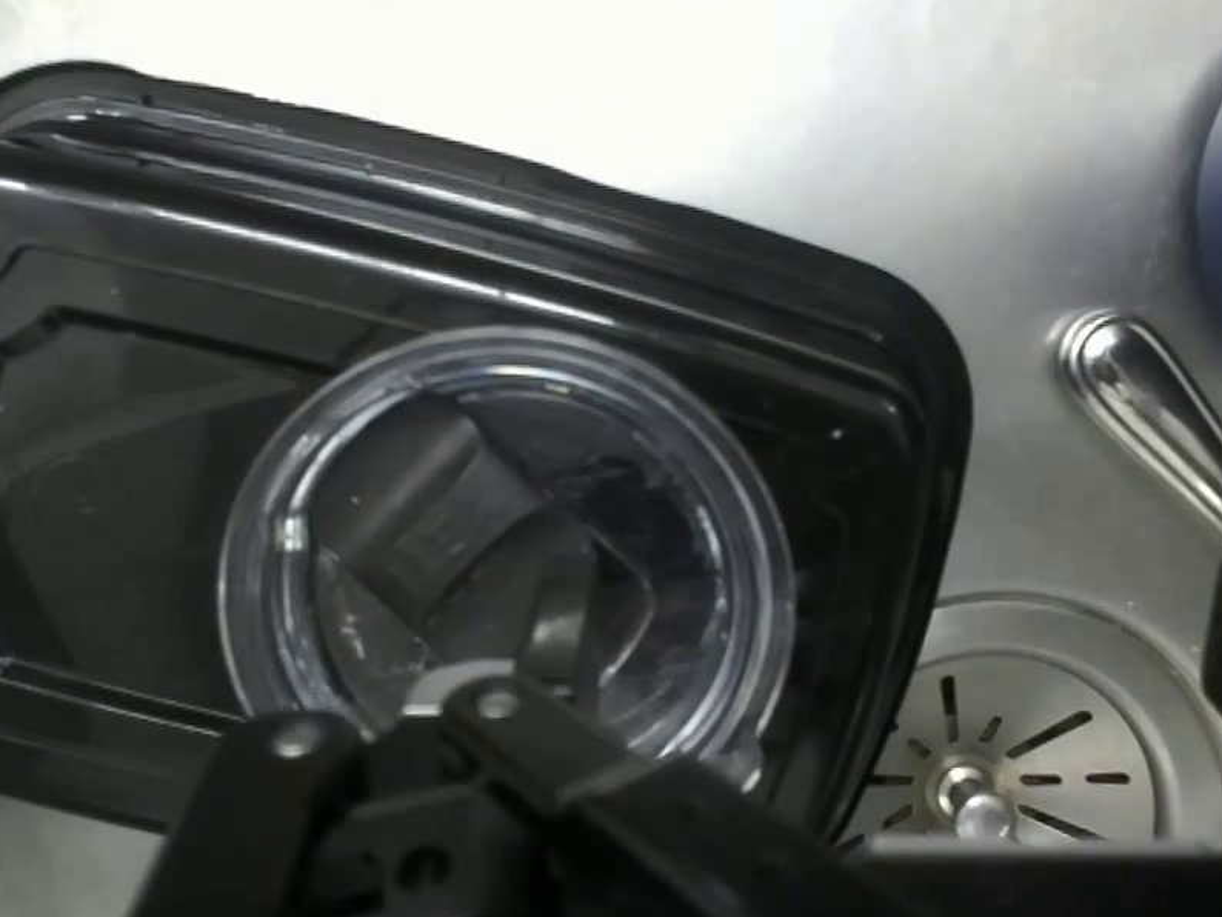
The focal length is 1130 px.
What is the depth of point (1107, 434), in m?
0.240
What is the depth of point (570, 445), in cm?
18.4
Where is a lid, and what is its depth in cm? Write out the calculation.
Pixel: (507, 508)
Opposite edges: (234, 503), (789, 573)
Size in pixels = √((789 - 234)² + (573 - 503)²) = 559 px
True size ≈ 9.1 cm
Distance = focal length · true size / size in pixels = 1130 · 9.1 / 559 = 18.4 cm
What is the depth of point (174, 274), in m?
0.181
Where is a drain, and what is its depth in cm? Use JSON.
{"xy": [1047, 750], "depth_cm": 25.2}
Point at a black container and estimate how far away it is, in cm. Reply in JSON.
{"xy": [165, 242], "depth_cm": 18.0}
